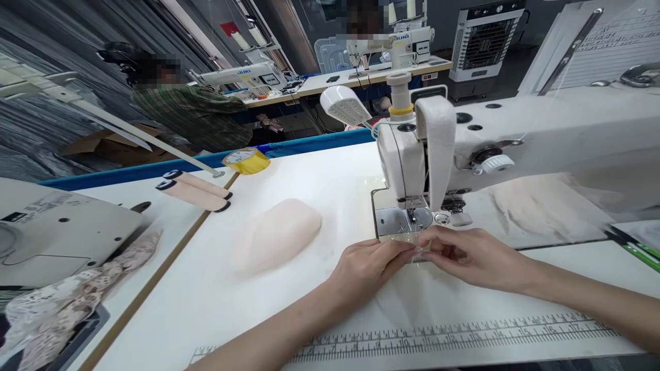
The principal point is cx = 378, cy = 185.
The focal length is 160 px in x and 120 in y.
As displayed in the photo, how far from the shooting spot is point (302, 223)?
0.274 meters

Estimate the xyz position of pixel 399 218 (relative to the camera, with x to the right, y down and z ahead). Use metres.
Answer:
(0.037, 0.077, 0.291)

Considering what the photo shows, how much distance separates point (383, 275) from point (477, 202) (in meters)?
0.225

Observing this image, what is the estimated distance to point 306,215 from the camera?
28.4cm

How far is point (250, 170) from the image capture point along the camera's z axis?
462 millimetres

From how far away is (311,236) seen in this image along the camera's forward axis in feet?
0.921

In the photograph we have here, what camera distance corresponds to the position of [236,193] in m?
0.421

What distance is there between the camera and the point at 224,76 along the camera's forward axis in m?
1.047

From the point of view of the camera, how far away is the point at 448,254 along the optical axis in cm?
22.0

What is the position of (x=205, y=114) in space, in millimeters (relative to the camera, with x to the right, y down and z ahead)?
(-987, -539, 935)

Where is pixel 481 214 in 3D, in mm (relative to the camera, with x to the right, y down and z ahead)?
(174, 65, 278)

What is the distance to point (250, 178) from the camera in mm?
454

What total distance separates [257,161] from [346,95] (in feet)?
1.505

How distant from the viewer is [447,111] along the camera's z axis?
71 mm
